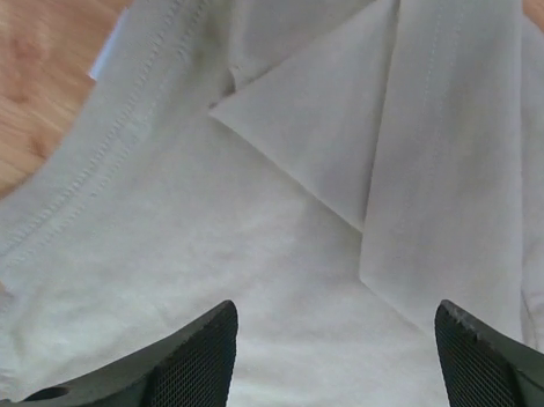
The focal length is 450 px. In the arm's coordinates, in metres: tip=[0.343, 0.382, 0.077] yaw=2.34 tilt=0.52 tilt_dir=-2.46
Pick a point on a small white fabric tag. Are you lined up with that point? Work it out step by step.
Small white fabric tag: at (109, 45)
Spot straight below the gripper: (331, 257)
Error right in the image ~ -0.083 m
Error up in the image ~ 0.087 m
Image right, in the arm's axes = (cos(yaw), sin(yaw)) = (cos(2.34), sin(2.34)) = (-0.696, 0.718)
Image up, in the arm's axes = (-sin(yaw), cos(yaw)) = (-0.718, -0.696)
Move = error right * image right + error up * image up = -0.083 * (-0.696, 0.718) + 0.087 * (-0.718, -0.696) = (-0.005, -0.120) m
Target = tip + move = (0.343, 0.382) + (-0.005, -0.120) = (0.338, 0.262) m
Distance to move = sqrt((-0.005)**2 + (-0.120)**2) = 0.120 m
Lined up (within 0.02 m)? 0.120 >= 0.02, so no
